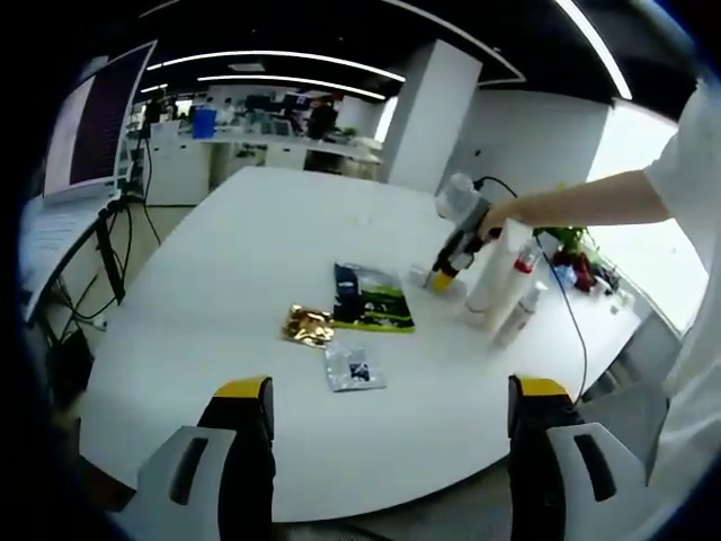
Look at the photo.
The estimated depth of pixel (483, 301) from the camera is 35 centimetres.
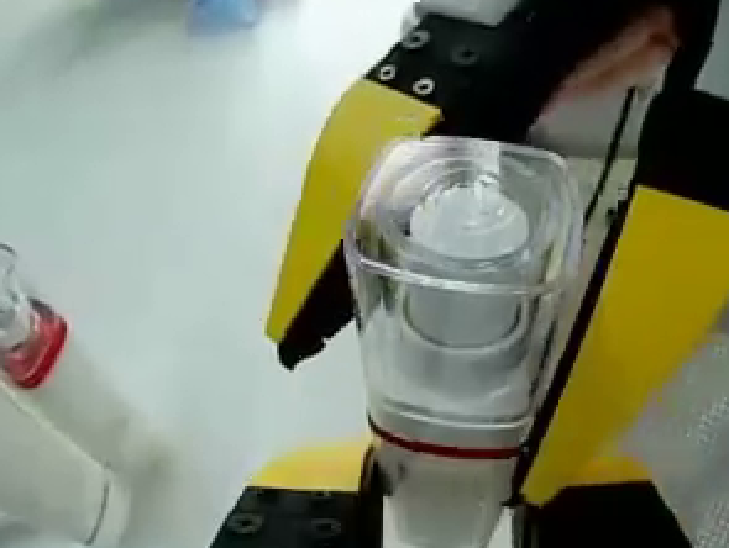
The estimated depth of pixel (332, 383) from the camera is 32 centimetres.
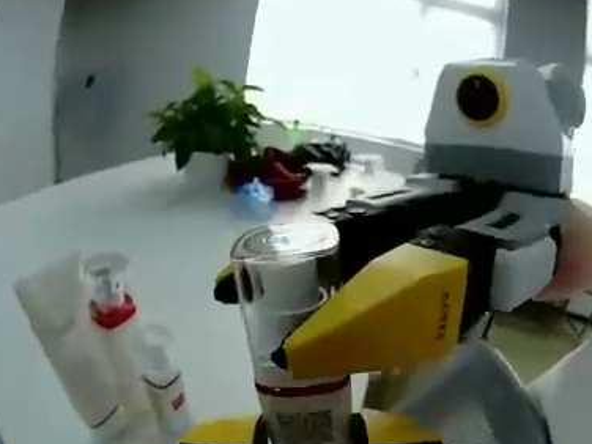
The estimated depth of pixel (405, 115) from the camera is 205 centimetres.
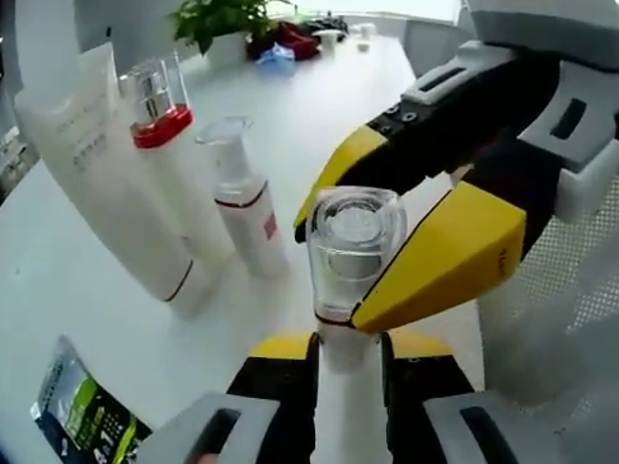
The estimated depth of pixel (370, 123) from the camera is 10 centimetres.
